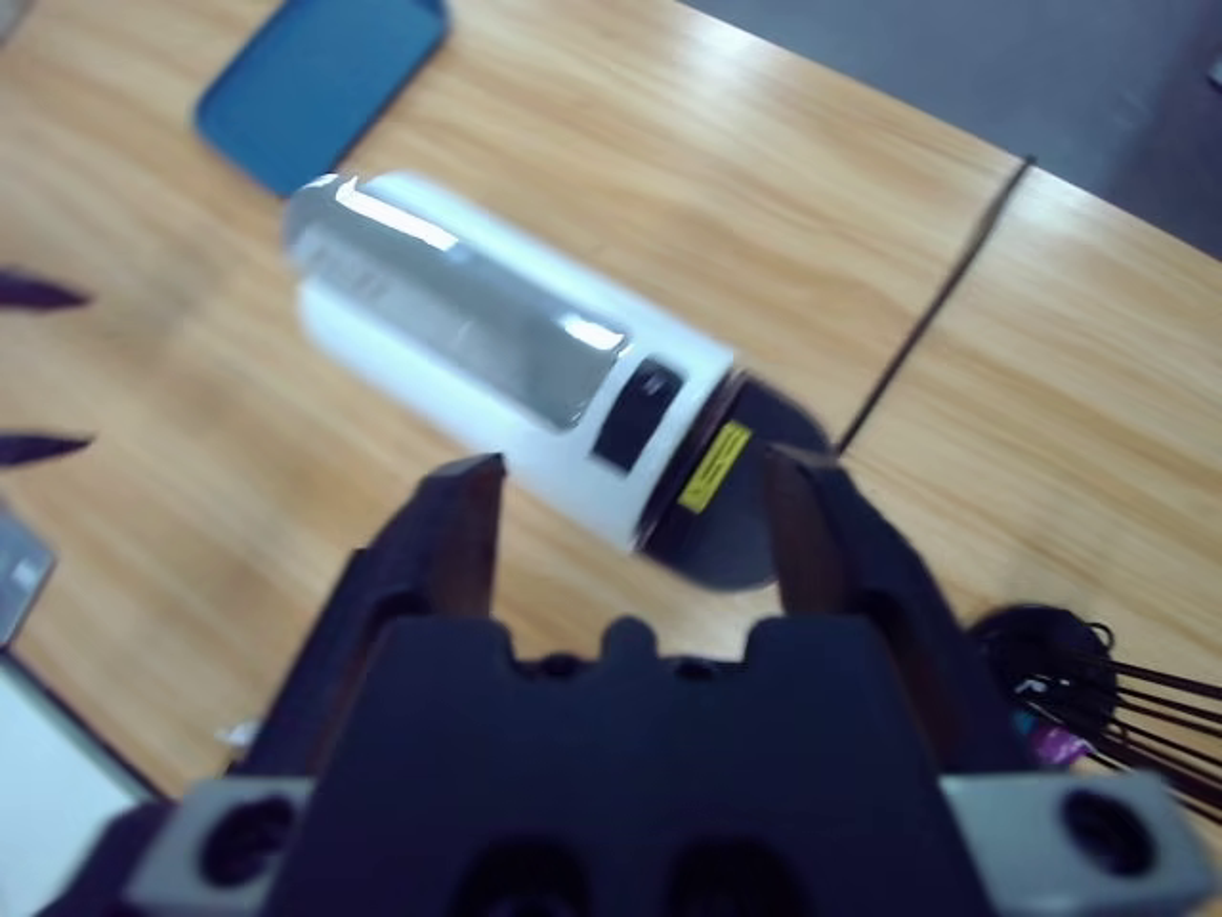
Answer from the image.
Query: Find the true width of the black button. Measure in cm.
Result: About 1.9 centimetres across.
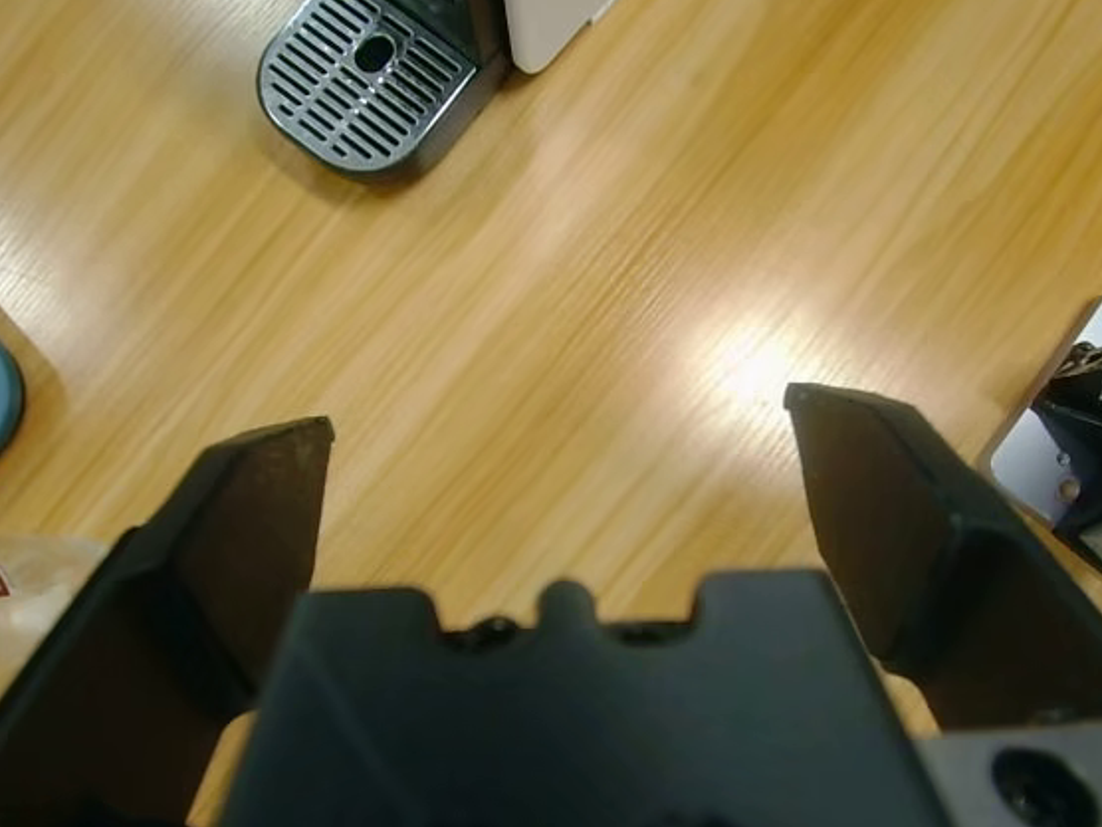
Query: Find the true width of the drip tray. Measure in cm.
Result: About 8.8 centimetres across.
